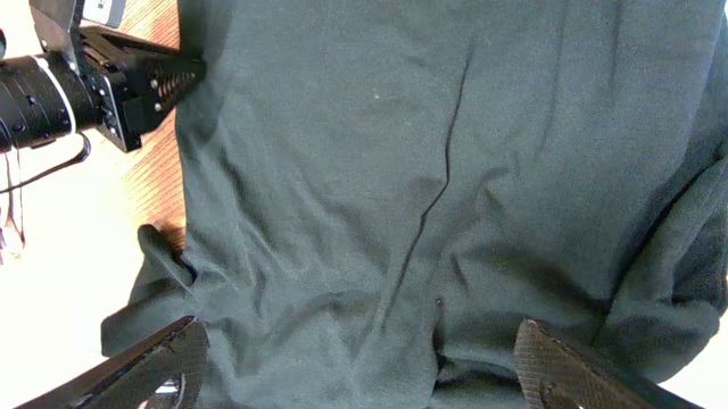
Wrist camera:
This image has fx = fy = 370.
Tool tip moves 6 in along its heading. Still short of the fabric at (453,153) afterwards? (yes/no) yes
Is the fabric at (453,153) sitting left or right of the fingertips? right
